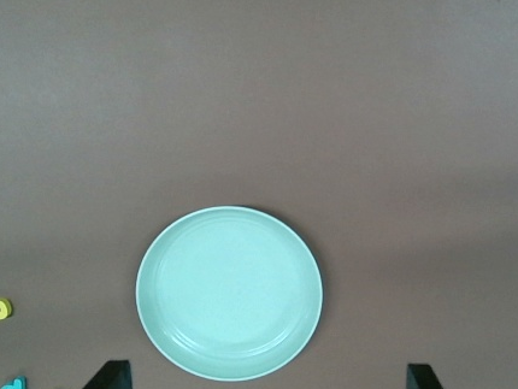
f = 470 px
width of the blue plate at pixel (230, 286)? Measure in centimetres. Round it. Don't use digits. Twenty centimetres
